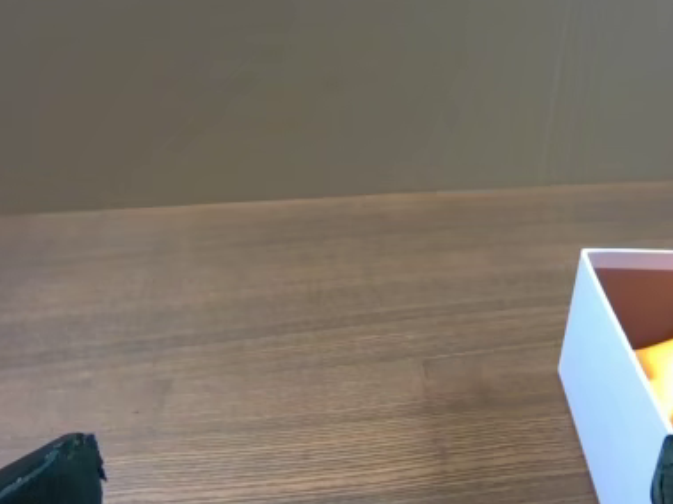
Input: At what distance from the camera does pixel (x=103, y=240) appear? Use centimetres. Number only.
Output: 56.4
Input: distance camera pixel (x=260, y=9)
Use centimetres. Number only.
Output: 54.3
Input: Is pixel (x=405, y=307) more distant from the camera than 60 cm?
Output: Nope
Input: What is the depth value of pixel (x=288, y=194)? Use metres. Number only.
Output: 0.633
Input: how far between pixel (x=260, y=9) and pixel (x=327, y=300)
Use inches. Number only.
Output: 11.2
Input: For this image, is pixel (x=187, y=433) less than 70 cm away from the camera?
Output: Yep
